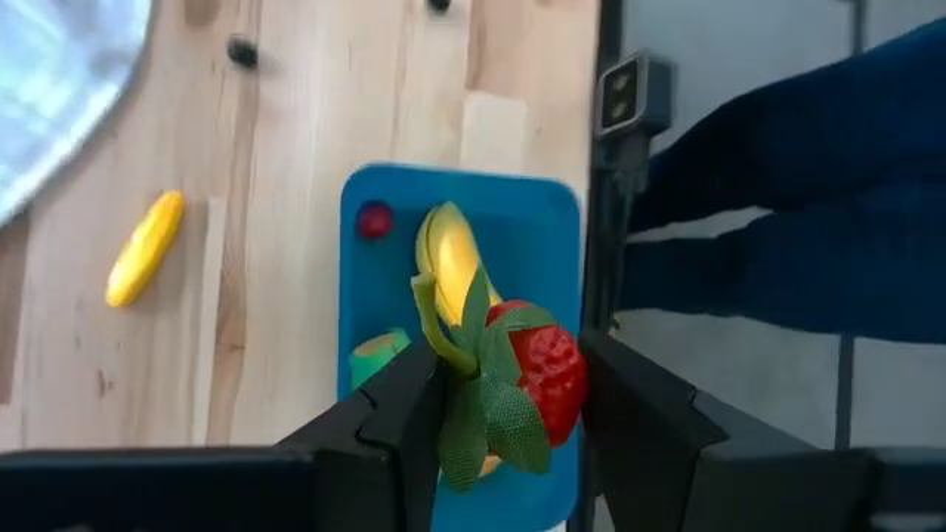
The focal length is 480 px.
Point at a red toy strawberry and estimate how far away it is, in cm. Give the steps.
Pixel: (546, 368)
Edges: (453, 380), (583, 360)
Span in pixels = √((583 − 453)² + (380 − 360)²) = 132 px
Real span ≈ 2.5 cm
Depth = focal length × real span / span in pixels = 480 × 2.5 / 132 = 9.1 cm
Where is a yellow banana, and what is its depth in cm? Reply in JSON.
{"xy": [450, 259], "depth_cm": 27.2}
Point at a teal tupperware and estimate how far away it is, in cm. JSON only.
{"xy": [550, 207], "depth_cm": 27.0}
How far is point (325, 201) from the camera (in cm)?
28.4
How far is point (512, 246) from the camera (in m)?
0.310
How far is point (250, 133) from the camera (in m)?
0.271
